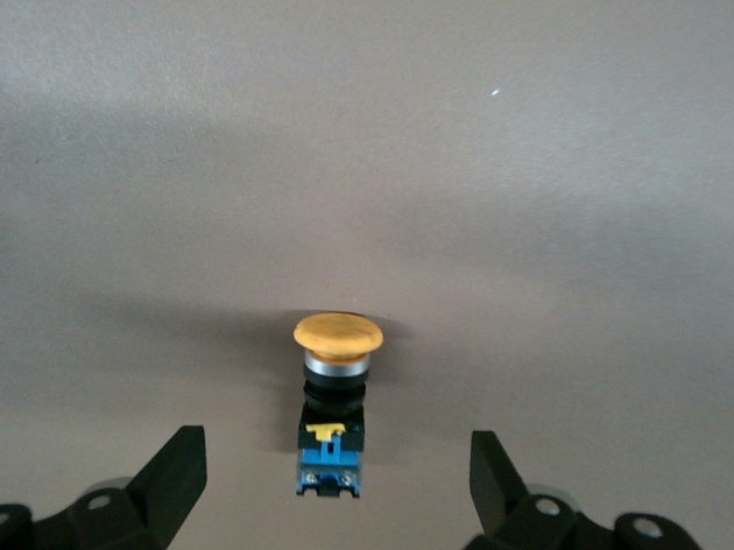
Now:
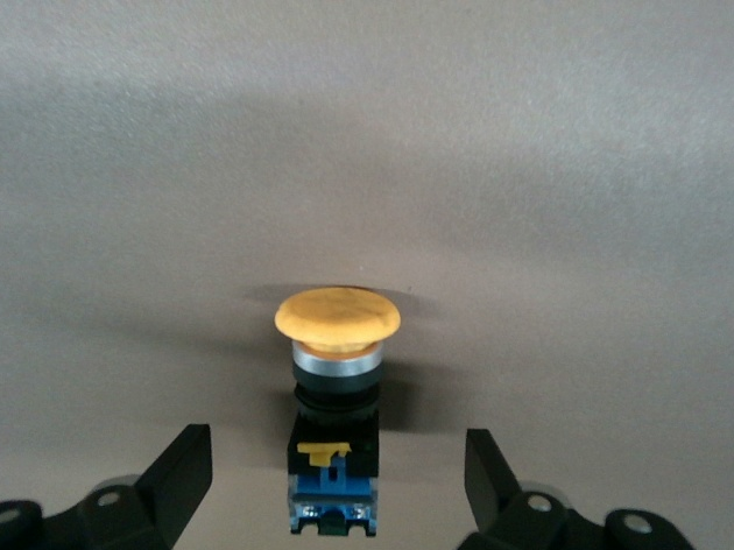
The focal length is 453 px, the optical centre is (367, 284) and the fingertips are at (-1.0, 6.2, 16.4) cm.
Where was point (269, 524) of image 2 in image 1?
[276, 488]
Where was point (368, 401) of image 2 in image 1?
[360, 395]
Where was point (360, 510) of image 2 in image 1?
[348, 478]
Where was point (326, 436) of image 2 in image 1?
[326, 419]
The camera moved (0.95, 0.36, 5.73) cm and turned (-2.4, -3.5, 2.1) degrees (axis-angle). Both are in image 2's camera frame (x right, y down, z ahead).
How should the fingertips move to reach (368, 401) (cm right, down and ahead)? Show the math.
In image 1: (360, 395)
Lens distortion: small
Corrected for the turn = (360, 395) rotated by (2.4, 3.5, -2.1) degrees = (391, 375)
Parallax in y = 375 - 401 = -26 px
Pixels from centre = 375 - 284 = 91 px
Depth = (focal length * move down - pixels from centre * move ahead) / parallax = (453 * 0.36 - 91 * 5.73) / (-26) = (163.08 - 521.43) / (-26) = -358.35 / (-26) = 13.8 cm
Right of the camera = (x - centre x) * depth / focal length = (368 - 367) * 13.8 / 453 = 0.0 cm
Down from the camera = (y - centre y) * depth / focal length = (401 - 284) * 13.8 / 453 = 3.6 cm
From the fingertips = (right, down, depth) - fingertips = (0.0, 3.6, 13.8) - (-1.0, 6.2, 16.4) = (1.0, -2.6, -2.6) cm
Would closing now pinch that exact spot? no
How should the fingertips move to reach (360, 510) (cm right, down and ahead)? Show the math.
In image 1: (348, 478)
Lens distortion: small
Corrected for the turn = (348, 478) rotated by (2.4, 3.5, -2.1) degrees = (382, 456)
Parallax in y = 456 - 510 = -54 px
Pixels from centre = 456 - 284 = 172 px
Depth = (focal length * move down - pixels from centre * move ahead) / parallax = (453 * 0.36 - 172 * 5.73) / (-54) = (163.08 - 985.56) / (-54) = -822.48 / (-54) = 15.2 cm
Right of the camera = (x - centre x) * depth / focal length = (360 - 367) * 15.2 / 453 = -0.2 cm
Down from the camera = (y - centre y) * depth / focal length = (510 - 284) * 15.2 / 453 = 7.6 cm
From the fingertips = (right, down, depth) - fingertips = (-0.2, 7.6, 15.2) - (-1.0, 6.2, 16.4) = (0.8, 1.4, -1.2) cm
Would closing now pinch that exact spot? maybe
